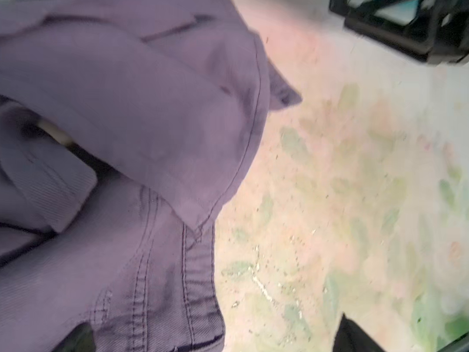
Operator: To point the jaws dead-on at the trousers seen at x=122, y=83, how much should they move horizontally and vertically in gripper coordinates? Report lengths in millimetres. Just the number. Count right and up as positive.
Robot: (-79, 25)
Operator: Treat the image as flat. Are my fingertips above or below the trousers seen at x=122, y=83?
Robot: below
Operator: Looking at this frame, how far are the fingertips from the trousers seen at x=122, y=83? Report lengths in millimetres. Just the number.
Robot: 196
